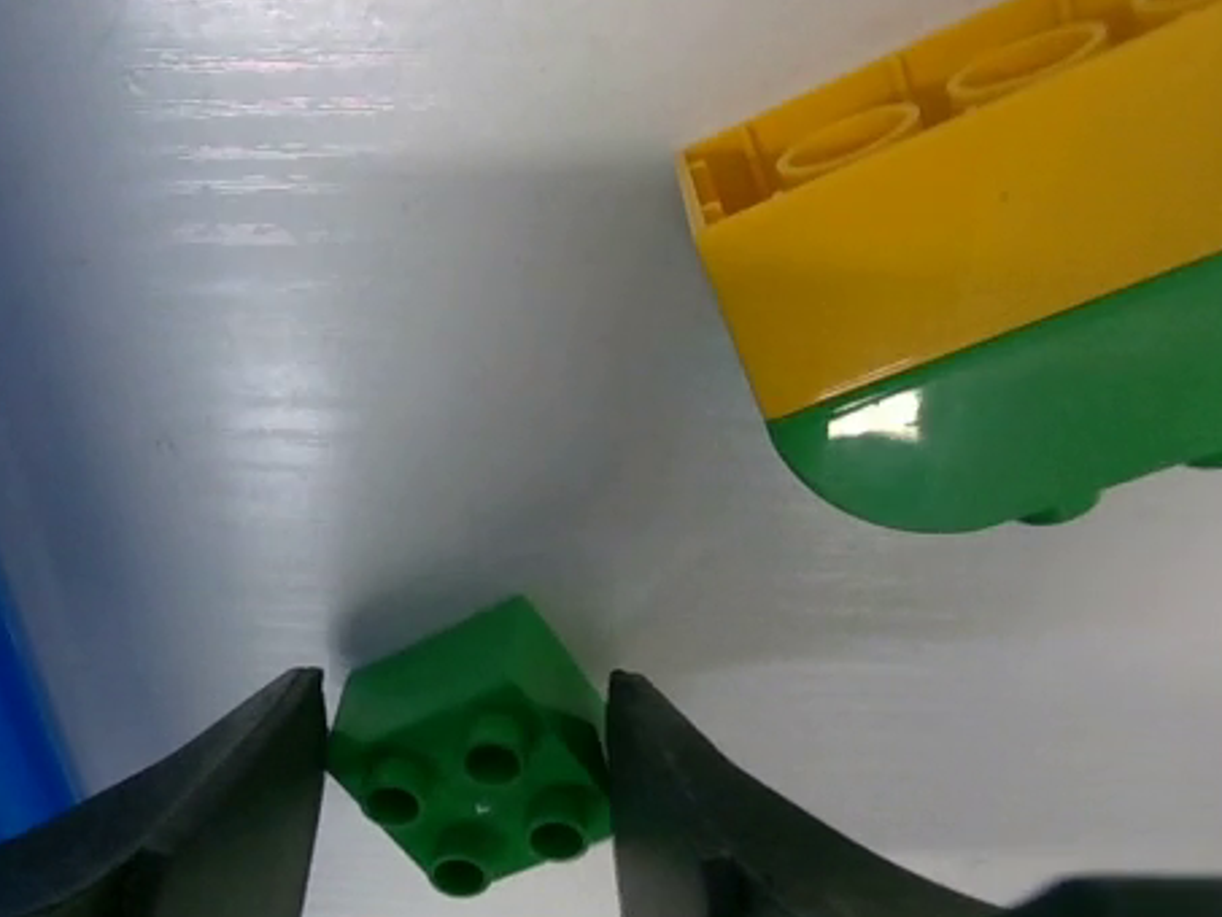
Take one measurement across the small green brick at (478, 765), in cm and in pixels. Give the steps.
Physical size ≈ 3.5 cm
Endpoints: (421, 642), (527, 869)
Size in pixels = √((527 − 421)² + (869 − 642)²) = 251 px
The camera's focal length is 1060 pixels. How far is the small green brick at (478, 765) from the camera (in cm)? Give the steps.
Distance from the camera = focal length × physical size ÷ size in pixels = 1060 × 3.5 ÷ 251 = 14.8 cm
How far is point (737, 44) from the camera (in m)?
0.108
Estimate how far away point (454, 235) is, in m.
0.121
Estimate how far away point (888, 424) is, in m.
0.096
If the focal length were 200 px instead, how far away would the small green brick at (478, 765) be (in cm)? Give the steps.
Distance from the camera = focal length × physical size ÷ size in pixels = 200 × 3.5 ÷ 251 = 2.8 cm
